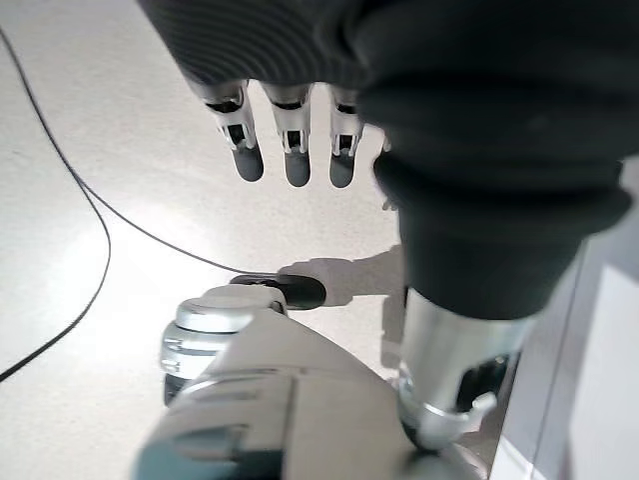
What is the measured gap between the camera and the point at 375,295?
0.705 metres

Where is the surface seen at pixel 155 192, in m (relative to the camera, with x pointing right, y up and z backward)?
(-0.339, 0.148, -0.650)

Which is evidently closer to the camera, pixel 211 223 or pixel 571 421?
pixel 571 421

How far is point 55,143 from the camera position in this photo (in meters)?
0.626

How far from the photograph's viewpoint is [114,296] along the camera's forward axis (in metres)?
0.618

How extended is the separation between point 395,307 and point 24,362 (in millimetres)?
773

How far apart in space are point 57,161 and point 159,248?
263mm

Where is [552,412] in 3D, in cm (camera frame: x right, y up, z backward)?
(38.9, -24.6, -50.3)

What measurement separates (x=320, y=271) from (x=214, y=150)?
35.5 centimetres

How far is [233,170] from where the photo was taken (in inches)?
26.64

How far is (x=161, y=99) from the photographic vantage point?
0.662 meters

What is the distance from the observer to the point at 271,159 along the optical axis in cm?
69.2

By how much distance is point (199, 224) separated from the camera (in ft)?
2.154

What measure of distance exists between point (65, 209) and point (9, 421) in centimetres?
42.7

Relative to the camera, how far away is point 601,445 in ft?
1.384

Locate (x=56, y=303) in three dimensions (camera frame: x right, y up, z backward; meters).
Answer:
(-0.511, -0.082, -0.606)

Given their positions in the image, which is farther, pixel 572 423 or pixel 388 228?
pixel 388 228

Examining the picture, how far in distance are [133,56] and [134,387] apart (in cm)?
68.9

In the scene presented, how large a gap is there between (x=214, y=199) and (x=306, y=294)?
11.35 inches

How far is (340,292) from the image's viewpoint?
27.51 inches
